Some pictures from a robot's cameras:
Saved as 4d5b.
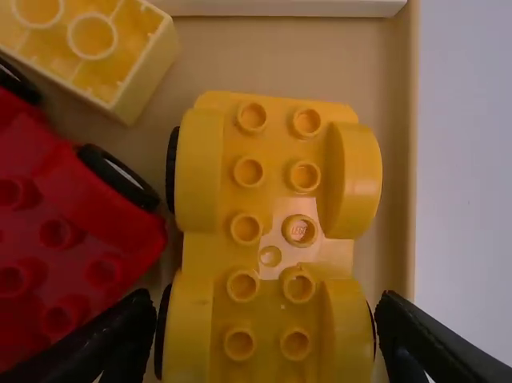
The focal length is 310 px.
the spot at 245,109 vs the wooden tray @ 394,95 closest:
spot at 245,109
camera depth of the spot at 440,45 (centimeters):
12
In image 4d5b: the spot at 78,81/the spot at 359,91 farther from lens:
spot at 359,91
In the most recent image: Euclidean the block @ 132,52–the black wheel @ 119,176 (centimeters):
4
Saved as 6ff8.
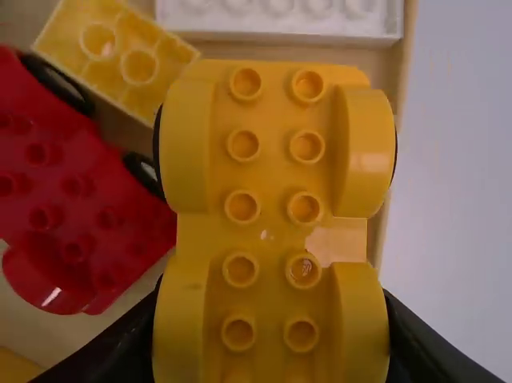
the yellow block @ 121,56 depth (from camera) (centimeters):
11
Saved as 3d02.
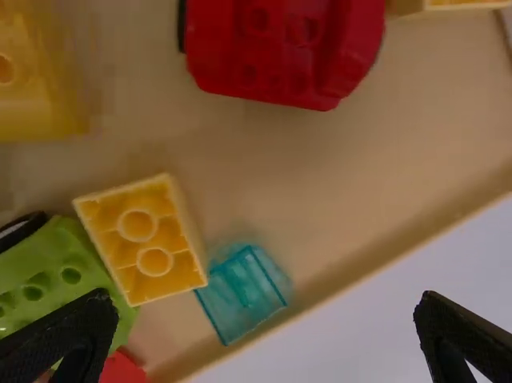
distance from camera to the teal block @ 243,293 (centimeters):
13
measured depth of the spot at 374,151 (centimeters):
14
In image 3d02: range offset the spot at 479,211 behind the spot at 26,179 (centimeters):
3
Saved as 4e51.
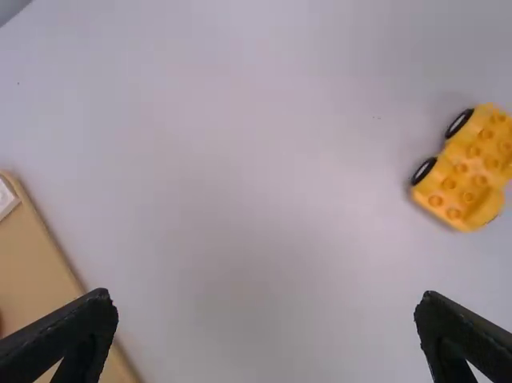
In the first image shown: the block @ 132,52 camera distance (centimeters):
9
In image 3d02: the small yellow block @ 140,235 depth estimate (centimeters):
11
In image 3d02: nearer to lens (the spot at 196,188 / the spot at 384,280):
spot at 196,188
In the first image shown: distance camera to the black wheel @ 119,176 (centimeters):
8
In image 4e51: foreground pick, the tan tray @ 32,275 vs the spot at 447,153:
spot at 447,153
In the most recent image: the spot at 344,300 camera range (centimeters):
27
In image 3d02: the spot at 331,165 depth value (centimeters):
14
